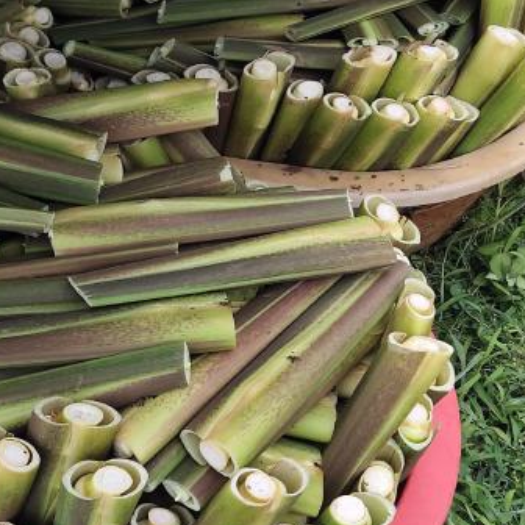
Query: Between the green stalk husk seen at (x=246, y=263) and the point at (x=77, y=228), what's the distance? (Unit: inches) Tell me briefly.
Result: Looks like 5.2 in.
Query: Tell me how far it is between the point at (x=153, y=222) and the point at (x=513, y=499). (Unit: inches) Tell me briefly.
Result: Estimated: 16.7 in.
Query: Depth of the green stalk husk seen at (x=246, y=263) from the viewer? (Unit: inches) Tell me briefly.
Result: Maybe 43.1 in.
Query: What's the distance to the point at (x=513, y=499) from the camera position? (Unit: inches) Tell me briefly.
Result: That's 49.1 in.
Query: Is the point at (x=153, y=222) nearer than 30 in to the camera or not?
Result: no
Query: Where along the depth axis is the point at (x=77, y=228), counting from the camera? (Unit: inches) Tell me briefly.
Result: 43.2 in, roughly.
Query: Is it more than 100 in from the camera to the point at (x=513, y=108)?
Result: no
